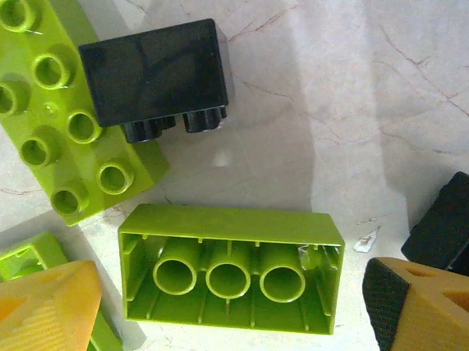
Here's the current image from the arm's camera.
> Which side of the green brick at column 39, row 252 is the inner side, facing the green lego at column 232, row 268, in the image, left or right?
Right.
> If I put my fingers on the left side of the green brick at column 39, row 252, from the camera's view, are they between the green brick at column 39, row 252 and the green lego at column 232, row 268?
No.
